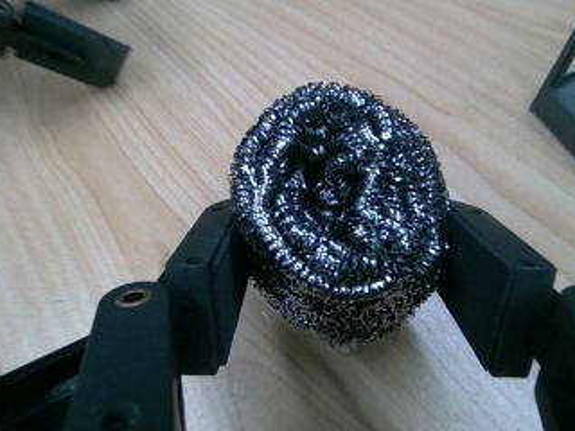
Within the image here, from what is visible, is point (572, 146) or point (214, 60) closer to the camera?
point (572, 146)

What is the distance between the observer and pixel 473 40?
7.51 inches

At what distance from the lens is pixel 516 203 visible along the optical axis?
13.8 centimetres

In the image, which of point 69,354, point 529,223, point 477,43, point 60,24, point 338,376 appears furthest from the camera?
point 477,43

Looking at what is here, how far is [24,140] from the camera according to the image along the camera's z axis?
0.576 feet

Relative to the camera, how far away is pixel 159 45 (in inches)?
8.16

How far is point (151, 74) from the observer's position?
19.5 cm

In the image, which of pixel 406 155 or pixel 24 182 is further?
pixel 24 182

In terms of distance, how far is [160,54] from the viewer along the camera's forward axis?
0.203m

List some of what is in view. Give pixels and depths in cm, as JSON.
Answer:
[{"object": "steel wool scourer", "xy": [338, 203], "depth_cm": 7.9}]

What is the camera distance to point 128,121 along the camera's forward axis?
177 mm

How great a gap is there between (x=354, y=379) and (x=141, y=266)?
8.0cm

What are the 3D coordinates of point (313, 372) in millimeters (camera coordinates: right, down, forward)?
(8, 46, 113)

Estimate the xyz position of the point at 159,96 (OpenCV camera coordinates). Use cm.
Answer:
(-6.0, -5.6, 18.5)

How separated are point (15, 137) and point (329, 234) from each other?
0.167m

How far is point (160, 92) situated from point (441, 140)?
0.424ft

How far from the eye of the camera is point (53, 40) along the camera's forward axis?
0.164 meters

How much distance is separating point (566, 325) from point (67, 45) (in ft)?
0.640
